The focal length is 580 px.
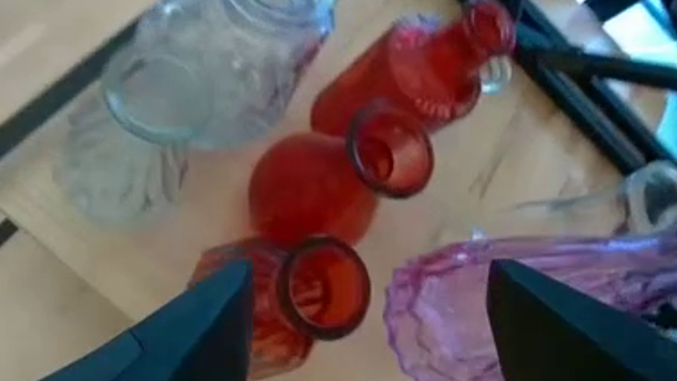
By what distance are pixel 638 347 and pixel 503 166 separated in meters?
0.57

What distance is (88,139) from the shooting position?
23.2 cm

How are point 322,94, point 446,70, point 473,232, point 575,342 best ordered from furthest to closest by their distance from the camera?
point 473,232, point 322,94, point 446,70, point 575,342

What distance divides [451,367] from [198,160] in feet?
0.54

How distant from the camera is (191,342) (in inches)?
2.75

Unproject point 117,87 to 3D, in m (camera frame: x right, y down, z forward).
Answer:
(-0.074, -0.034, 0.189)

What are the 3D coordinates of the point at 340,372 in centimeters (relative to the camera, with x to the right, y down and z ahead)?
(0.1, 9.8, 31.5)

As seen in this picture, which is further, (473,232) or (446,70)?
(473,232)

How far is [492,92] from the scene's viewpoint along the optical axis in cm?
65.0

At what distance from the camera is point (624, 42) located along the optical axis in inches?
30.64

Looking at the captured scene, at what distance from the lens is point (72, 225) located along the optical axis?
10.54 inches

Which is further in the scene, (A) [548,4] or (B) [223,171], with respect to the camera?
(A) [548,4]

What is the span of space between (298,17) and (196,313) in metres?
0.15

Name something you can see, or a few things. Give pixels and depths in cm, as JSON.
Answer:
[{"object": "red vases", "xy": [329, 184], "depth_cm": 26.5}]

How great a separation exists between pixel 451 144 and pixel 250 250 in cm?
37.6

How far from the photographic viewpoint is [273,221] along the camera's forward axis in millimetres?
289

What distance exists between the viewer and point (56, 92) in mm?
251

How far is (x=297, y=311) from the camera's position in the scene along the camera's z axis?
20.5 centimetres
